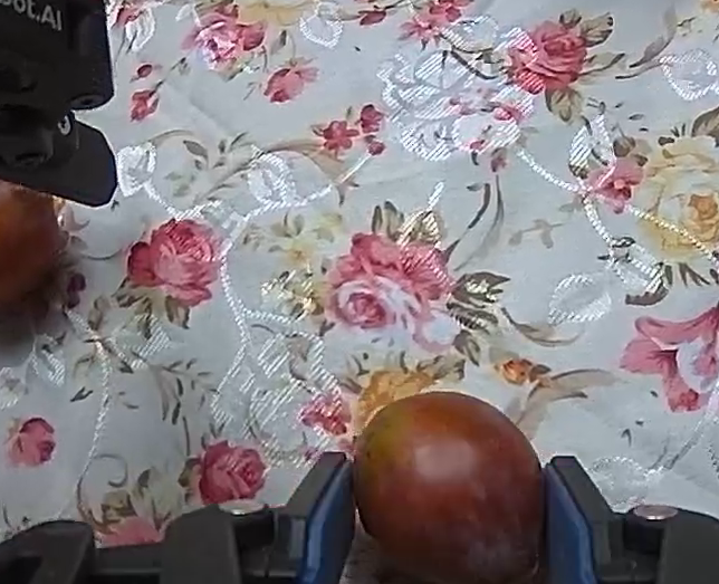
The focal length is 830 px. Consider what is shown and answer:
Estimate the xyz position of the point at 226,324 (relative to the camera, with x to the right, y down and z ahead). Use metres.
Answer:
(-0.032, 0.008, 0.199)

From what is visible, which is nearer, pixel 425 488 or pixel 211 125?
pixel 425 488

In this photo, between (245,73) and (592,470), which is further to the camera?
(245,73)

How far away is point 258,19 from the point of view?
232 millimetres

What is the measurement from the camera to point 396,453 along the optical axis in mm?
126

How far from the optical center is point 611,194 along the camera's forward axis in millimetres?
190

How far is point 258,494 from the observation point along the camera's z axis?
18.3 centimetres

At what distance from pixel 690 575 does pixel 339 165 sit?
150 mm

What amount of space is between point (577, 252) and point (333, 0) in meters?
0.105

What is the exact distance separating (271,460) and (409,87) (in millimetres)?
100

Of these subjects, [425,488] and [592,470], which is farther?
[592,470]

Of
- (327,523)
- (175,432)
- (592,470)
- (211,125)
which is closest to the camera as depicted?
(327,523)

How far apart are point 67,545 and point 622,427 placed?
0.403ft

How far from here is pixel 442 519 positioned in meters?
0.121

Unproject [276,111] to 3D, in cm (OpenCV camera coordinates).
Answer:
(-2.3, -4.8, 21.9)

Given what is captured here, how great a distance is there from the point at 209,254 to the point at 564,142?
9.2 cm

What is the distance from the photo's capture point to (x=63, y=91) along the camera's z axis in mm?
126

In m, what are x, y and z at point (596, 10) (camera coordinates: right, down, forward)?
(0.063, -0.076, 0.210)

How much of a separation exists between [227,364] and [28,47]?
0.100 meters

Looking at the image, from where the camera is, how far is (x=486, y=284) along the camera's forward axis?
0.188 metres

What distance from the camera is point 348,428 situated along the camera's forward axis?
7.24 inches

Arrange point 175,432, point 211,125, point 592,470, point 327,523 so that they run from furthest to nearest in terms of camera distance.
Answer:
point 211,125, point 175,432, point 592,470, point 327,523

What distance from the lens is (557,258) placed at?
187 millimetres
